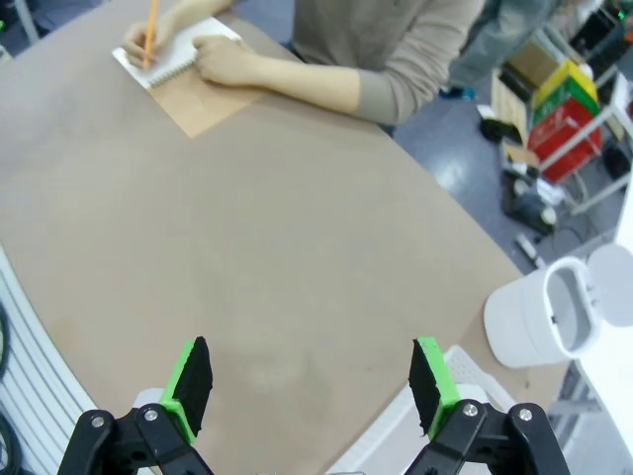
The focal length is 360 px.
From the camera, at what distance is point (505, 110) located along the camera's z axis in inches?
80.67

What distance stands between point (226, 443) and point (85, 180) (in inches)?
16.24

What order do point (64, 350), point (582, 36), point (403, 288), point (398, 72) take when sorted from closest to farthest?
point (64, 350), point (403, 288), point (398, 72), point (582, 36)

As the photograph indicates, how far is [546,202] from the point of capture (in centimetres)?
156.5

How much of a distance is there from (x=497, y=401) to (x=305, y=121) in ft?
1.658

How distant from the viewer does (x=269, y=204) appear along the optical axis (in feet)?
1.629

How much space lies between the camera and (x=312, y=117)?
1.850 ft

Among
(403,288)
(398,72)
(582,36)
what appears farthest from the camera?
(582,36)

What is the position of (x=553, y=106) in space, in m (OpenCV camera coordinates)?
(1.502, -0.889, 1.824)

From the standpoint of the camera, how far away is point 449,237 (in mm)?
540

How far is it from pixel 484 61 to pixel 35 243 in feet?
6.873

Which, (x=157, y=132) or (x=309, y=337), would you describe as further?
(x=157, y=132)

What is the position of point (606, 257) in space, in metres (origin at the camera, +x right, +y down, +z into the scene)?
(0.392, 0.016, 0.376)

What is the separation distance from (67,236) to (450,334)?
22.12 inches

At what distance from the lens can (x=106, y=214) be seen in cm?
44.1

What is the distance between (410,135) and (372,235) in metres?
1.458

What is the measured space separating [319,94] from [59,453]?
0.749 metres

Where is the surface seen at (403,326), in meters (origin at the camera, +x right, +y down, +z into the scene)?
(0.117, 0.109, 0.475)

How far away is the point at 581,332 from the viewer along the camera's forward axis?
1.392ft

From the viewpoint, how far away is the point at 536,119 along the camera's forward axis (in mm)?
2027

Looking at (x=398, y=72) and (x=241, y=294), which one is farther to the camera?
(x=398, y=72)

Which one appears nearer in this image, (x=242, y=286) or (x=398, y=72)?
(x=242, y=286)

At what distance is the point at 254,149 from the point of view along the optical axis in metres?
0.521
